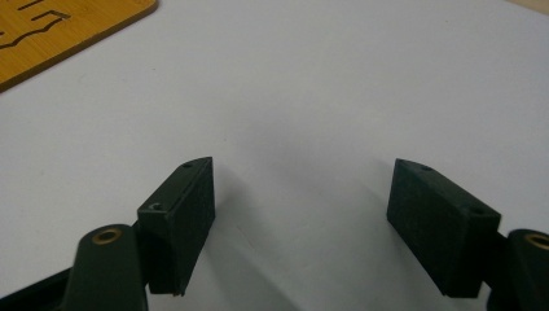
Operator: the trivet @ 57,31 vs point 218,150, which is further away
Robot: The trivet @ 57,31
Operator: distance from the trivet @ 57,31 to point 262,144?
Robot: 133 mm
Operator: Looking at this photo, what's the depth of point 262,144?
Robot: 121 mm
Operator: From this vantage point, how far off is point 214,38?
Robot: 156 mm
Operator: Let me know how far beyond point 367,284 point 194,52 sits along the viewing direction.
Robot: 57 mm
Operator: What distance separates point 545,143 from the camera?
Robot: 121 mm
Operator: How far back from the lens is point 433,258?
Robot: 67 mm
